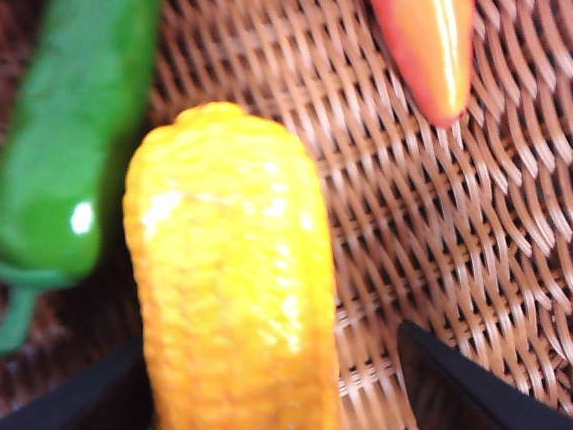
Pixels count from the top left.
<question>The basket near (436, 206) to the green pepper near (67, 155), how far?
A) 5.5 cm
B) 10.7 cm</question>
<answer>B</answer>
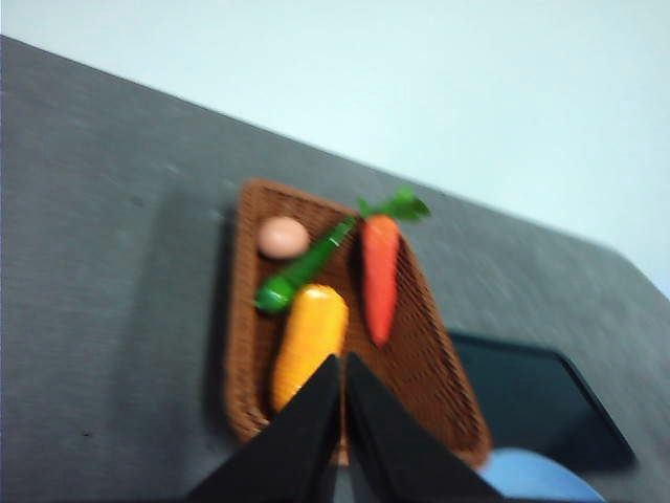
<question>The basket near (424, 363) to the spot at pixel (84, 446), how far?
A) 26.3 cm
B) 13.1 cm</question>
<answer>A</answer>
